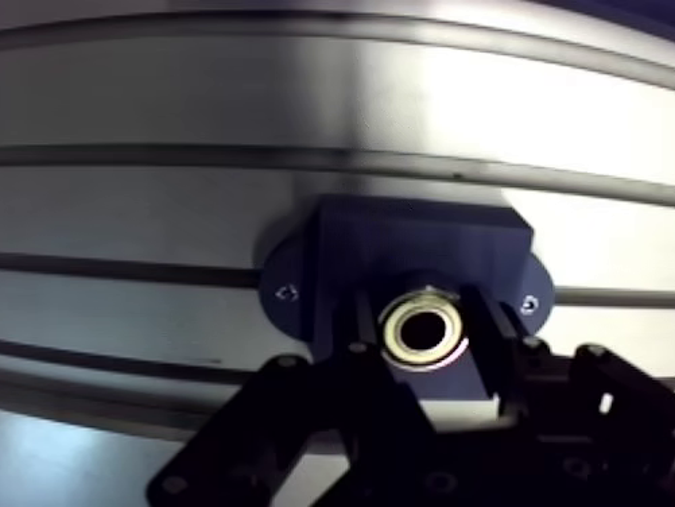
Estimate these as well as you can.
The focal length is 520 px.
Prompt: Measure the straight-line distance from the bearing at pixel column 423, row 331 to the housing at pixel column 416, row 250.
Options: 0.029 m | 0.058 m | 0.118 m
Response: 0.029 m

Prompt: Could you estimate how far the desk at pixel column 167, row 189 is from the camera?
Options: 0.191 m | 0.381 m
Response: 0.191 m

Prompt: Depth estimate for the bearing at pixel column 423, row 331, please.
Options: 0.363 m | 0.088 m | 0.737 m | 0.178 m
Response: 0.178 m

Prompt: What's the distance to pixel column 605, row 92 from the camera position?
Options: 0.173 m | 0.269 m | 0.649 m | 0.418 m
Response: 0.173 m

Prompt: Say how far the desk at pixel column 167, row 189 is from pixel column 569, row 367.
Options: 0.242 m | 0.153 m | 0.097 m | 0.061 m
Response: 0.153 m

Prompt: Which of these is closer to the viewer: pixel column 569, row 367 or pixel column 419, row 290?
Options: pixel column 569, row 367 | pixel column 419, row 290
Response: pixel column 569, row 367

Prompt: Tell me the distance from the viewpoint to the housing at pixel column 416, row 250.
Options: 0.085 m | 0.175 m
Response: 0.175 m

